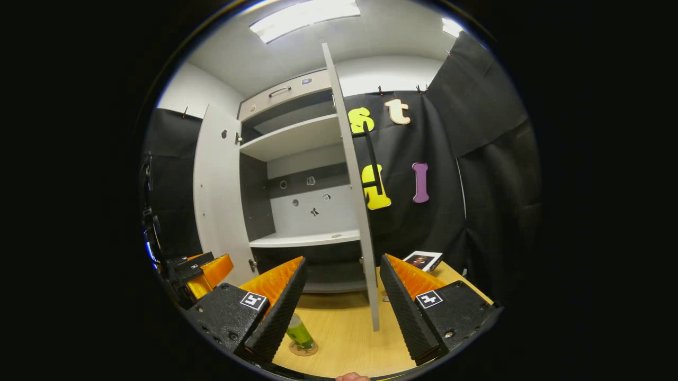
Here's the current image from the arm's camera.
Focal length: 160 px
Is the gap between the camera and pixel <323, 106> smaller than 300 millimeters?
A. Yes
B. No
B
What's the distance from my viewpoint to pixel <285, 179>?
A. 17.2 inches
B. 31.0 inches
B
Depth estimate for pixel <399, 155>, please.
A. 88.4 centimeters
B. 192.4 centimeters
A
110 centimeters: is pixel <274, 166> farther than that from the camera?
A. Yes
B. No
B
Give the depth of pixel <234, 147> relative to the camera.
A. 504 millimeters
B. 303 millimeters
A
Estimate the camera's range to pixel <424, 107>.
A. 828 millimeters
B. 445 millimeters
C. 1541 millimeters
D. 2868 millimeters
A
